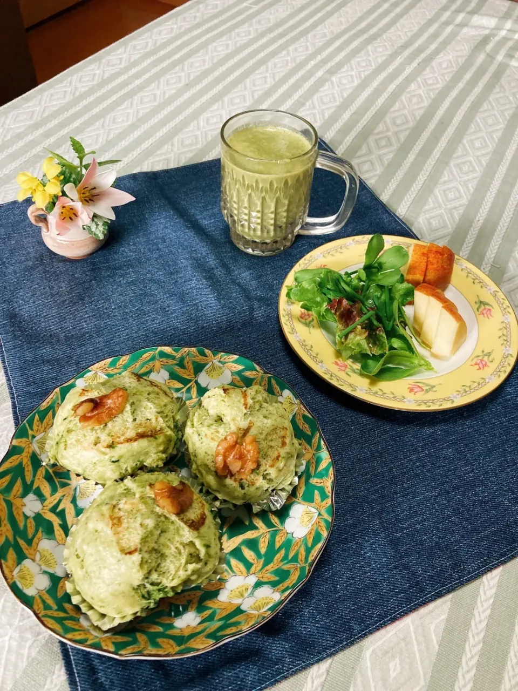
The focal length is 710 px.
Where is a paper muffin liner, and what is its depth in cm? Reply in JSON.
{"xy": [122, 622], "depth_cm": 33.7}
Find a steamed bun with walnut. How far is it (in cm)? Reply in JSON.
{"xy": [140, 547], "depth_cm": 33.5}
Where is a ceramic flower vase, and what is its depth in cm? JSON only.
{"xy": [66, 241], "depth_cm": 49.3}
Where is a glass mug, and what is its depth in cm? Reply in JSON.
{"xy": [275, 180], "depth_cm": 48.4}
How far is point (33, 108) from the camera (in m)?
0.642
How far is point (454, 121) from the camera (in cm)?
67.3
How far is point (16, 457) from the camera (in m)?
0.372
